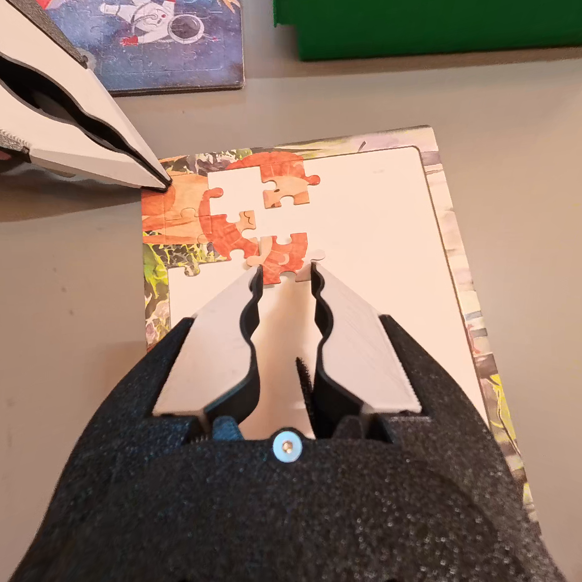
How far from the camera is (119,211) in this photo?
172 millimetres

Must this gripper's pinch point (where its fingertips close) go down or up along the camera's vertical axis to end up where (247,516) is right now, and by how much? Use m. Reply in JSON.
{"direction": "down", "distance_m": 0.054}

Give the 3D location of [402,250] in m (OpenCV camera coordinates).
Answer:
(0.076, -0.028, 0.167)

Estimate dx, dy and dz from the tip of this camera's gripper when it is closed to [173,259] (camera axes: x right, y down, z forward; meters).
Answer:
(-0.079, -0.006, 0.013)

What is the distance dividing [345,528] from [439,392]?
42 mm

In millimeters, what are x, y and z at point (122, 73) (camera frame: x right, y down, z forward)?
(-129, -166, 186)

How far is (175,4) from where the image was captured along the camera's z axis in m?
0.197

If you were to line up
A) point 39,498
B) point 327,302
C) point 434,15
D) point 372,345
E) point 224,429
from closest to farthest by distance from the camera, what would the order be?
point 224,429 → point 372,345 → point 327,302 → point 39,498 → point 434,15

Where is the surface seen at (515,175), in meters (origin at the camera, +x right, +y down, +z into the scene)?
(0.162, -0.083, 0.176)

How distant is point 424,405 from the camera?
64mm

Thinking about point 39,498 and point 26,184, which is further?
point 26,184

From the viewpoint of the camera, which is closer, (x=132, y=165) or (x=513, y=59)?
(x=132, y=165)

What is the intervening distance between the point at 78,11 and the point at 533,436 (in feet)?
1.456

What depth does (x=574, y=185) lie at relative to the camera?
174 mm

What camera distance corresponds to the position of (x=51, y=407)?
0.149 metres

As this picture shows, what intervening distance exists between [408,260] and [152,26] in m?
0.269

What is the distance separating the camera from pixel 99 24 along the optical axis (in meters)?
0.192

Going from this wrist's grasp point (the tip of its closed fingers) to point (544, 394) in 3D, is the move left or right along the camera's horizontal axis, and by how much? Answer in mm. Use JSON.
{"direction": "right", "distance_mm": 157}

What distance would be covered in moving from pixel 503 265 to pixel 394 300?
7.9 centimetres

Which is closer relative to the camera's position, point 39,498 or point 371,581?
point 371,581

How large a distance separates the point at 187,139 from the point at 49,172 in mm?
102

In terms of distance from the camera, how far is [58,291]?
16.2cm

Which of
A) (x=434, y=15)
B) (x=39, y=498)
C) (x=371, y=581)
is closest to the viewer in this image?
(x=371, y=581)

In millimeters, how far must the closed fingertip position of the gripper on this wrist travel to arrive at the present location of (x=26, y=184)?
199

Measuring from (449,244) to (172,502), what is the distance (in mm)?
193

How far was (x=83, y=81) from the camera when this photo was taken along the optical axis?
13.2 centimetres

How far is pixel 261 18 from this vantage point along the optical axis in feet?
0.656
